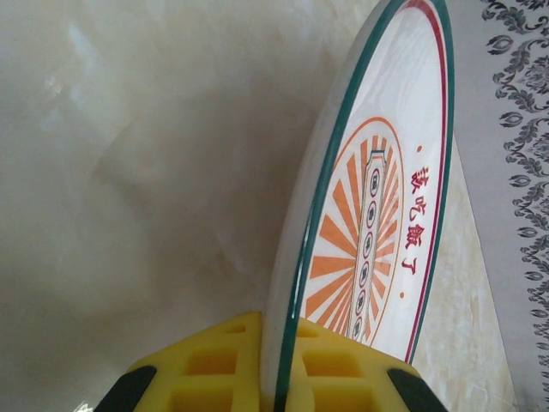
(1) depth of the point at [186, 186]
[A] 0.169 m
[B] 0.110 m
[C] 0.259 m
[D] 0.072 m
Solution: [B] 0.110 m
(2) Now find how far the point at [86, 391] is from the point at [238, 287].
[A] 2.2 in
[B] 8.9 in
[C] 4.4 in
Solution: [A] 2.2 in
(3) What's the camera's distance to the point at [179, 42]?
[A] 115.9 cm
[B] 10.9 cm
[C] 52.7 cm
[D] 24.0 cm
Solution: [B] 10.9 cm
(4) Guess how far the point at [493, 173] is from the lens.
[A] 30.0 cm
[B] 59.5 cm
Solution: [A] 30.0 cm
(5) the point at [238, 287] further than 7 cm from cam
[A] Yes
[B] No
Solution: [A] Yes
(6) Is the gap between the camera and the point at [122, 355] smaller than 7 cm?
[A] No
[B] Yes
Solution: [A] No
